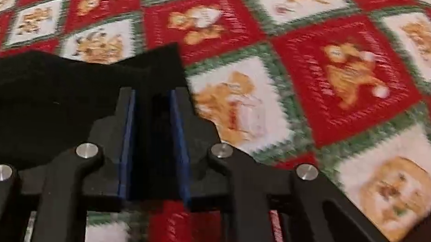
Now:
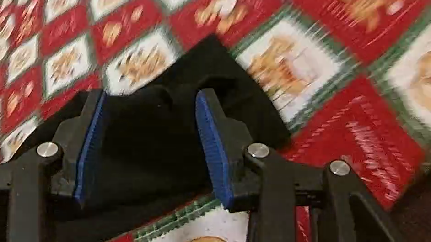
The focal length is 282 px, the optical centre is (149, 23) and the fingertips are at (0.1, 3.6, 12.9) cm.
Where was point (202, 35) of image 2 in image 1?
[167, 40]
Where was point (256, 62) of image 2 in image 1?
[206, 92]
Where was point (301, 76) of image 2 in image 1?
[245, 127]
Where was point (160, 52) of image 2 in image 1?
[121, 42]
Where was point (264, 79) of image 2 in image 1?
[206, 114]
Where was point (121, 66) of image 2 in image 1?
[81, 41]
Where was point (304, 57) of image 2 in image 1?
[258, 108]
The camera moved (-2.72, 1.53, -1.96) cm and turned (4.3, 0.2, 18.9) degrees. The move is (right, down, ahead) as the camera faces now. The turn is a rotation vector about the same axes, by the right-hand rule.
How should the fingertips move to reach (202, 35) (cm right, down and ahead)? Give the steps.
Same point in image 1: (167, 40)
Lens distortion: small
Without the rotation = (167, 40) rotated by (-4.3, -0.2, -18.9) degrees = (174, 54)
Shift in x = 174 - 202 = -28 px
Pixels from centre = 174 - 149 = 25 px
Depth = (focal length · move right - pixels from centre · move ahead) / shift = (282 · (-2.72) - 25 · (-1.96)) / (-28) = (-767.04 - (-49)) / (-28) = -718.04 / (-28) = 25.6 cm
Right of the camera = (x - centre x) · depth / focal length = (202 - 149) · 25.6 / 282 = 4.8 cm
Down from the camera = (y - centre y) · depth / focal length = (35 - 23) · 25.6 / 282 = 1.1 cm
Offset = (right, down, depth) - fingertips = (4.8, 1.1, 25.6) - (0.1, 3.6, 12.9) = (4.7, -2.5, 12.7) cm
Between the fingers? no
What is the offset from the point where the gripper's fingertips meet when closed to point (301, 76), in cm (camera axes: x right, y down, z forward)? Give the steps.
Same point in image 1: (245, 127)
Lens distortion: large, but it mostly cancels out here
Without the rotation = (245, 127) rotated by (-4.3, -0.2, -18.9) degrees = (279, 113)
Shift in y = 113 - 76 = 37 px
Pixels from centre = 113 - 23 = 90 px
Depth = (focal length · move down - pixels from centre · move ahead) / shift = (282 · 1.53 - 90 · (-1.96)) / 37 = (431.46 - (-176.4)) / 37 = 607.86 / 37 = 16.4 cm
Right of the camera ≈ 10.0 cm
Down from the camera ≈ 3.5 cm
Offset = (right, down, depth) - fingertips = (10.0, 3.5, 16.4) - (0.1, 3.6, 12.9) = (9.9, -0.1, 3.5) cm
Between the fingers? no
